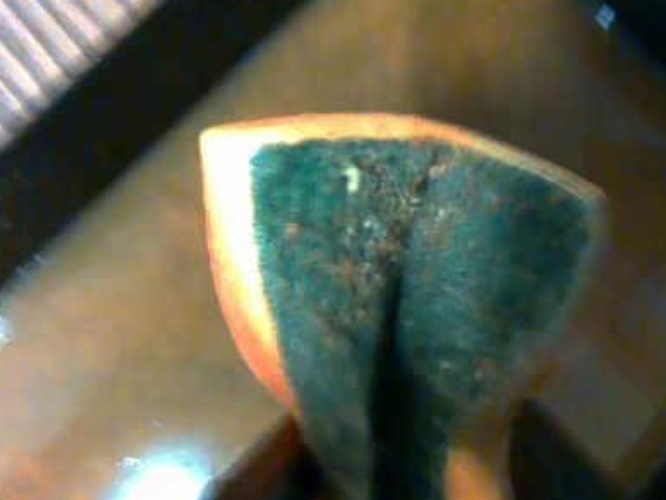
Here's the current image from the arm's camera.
What's the as-the-crow-flies distance from point column 12, row 361 to point column 601, row 466 (centimeters)? -> 17.1 cm
Report the depth value at point column 12, row 361. Report lengths in centimeters. -> 17.3 cm
Please estimate how far point column 490, row 79 lies from point column 121, row 464. Report lengths in centimeters. -> 15.5 cm
I'd like the distance from the camera to point column 215, row 287. Report lengths in centimeters. -> 16.9 cm
